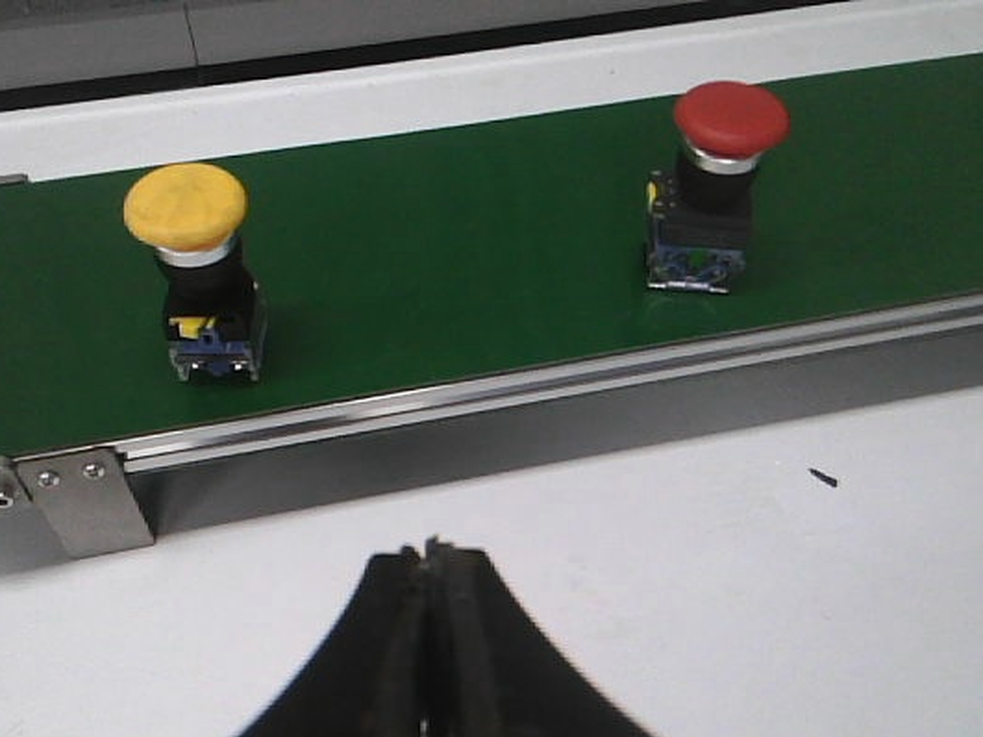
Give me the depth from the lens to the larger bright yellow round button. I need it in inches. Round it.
About 12 inches.

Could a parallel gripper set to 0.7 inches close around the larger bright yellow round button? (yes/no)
no

